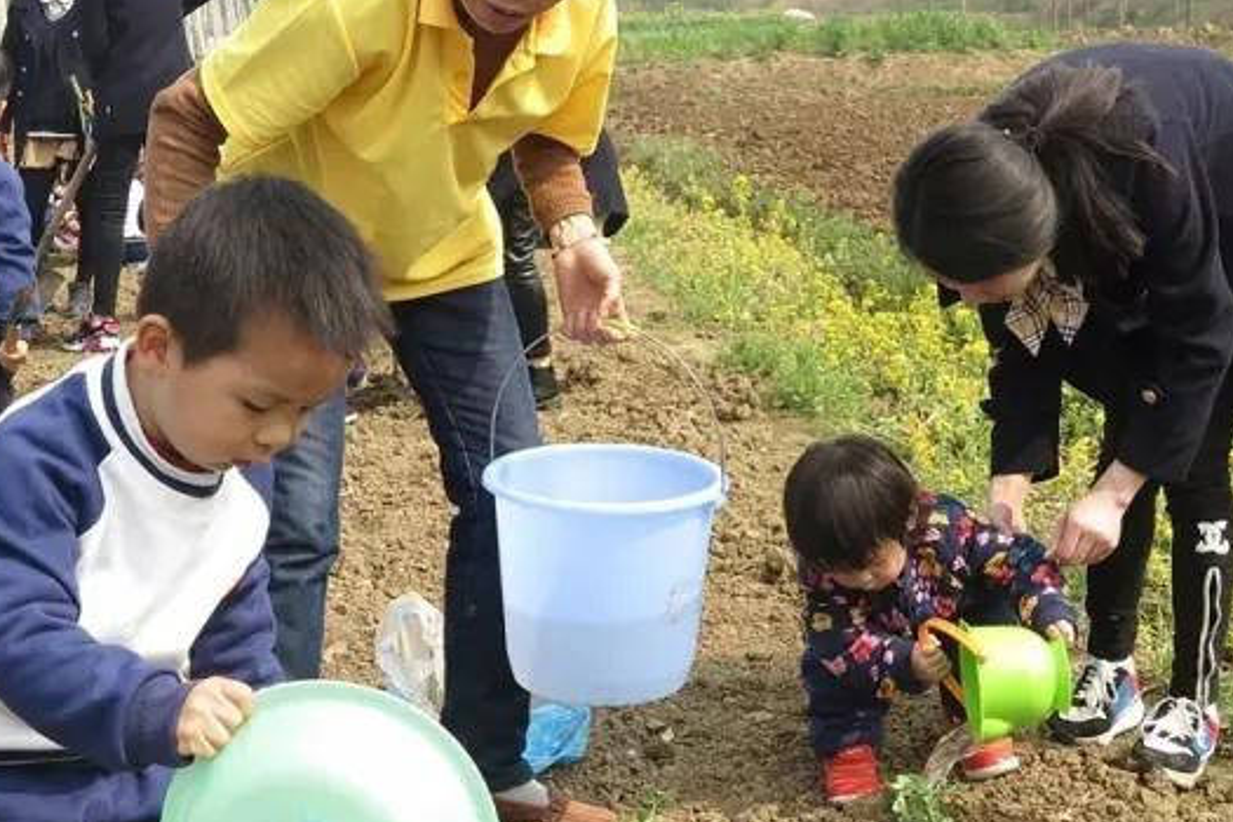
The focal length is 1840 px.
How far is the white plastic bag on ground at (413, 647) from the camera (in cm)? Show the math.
Edges: (410, 591), (410, 704)
Physical span ≈ 21.8 cm
Span in the image = 704 - 591 = 113 px
Depth = focal length * physical span / span in the image = 1840 * 21.8 / 113 = 355.0 cm
